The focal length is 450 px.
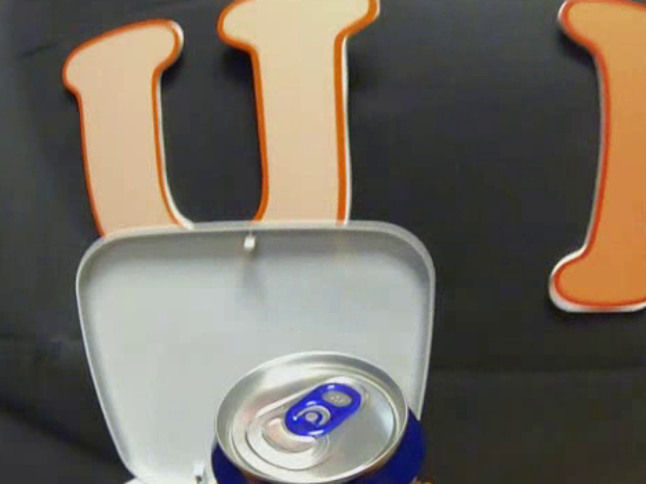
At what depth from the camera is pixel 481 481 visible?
1.380 ft

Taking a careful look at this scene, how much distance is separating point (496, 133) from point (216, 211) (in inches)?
11.00

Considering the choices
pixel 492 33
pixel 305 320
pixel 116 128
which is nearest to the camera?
pixel 305 320

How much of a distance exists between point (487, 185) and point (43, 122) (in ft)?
1.625

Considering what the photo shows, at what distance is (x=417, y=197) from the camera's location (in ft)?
1.270

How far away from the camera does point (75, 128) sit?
1.431ft

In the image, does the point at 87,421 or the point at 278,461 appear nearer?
the point at 278,461

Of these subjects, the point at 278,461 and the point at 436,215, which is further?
the point at 436,215

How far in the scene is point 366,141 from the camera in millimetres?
388

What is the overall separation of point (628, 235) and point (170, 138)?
0.465m

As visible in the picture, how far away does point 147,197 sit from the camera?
44.0 centimetres

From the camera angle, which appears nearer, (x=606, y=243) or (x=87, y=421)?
(x=606, y=243)

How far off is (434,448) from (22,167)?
609 millimetres

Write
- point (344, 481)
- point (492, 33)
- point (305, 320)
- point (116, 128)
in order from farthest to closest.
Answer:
point (116, 128)
point (492, 33)
point (305, 320)
point (344, 481)

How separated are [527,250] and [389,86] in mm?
210

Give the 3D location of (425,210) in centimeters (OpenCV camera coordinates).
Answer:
(9.2, -3.3, 38.7)

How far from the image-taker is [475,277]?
15.25 inches

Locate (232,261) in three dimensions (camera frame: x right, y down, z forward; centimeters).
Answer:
(-5.8, 1.3, 27.7)

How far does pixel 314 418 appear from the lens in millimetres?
102

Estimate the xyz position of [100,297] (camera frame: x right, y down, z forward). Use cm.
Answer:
(-16.1, 4.2, 28.8)

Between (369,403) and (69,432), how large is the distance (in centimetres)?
57.6

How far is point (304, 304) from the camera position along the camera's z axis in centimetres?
27.8

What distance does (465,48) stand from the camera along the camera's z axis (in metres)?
0.358
